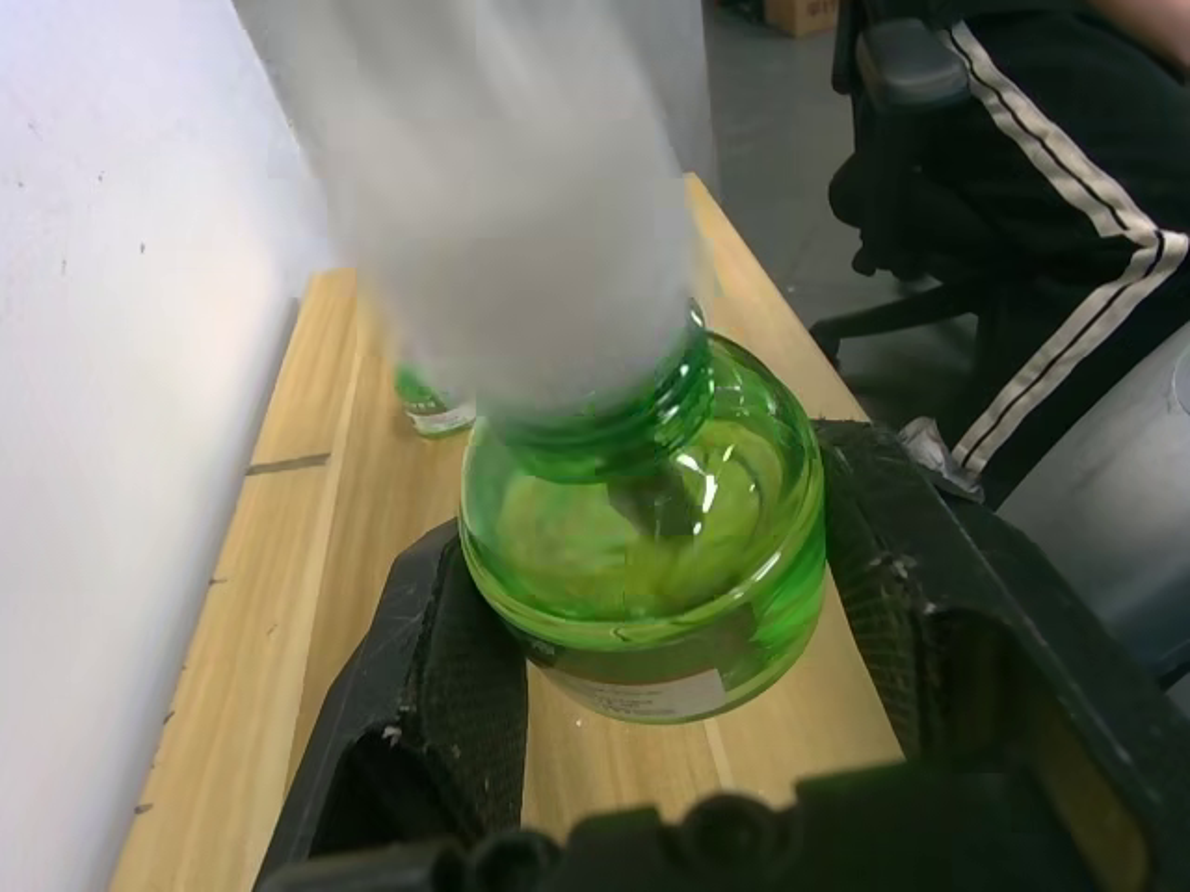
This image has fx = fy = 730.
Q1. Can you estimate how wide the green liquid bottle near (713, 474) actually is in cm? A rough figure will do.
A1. ~4 cm

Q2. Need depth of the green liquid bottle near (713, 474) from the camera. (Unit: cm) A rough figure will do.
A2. ~8 cm

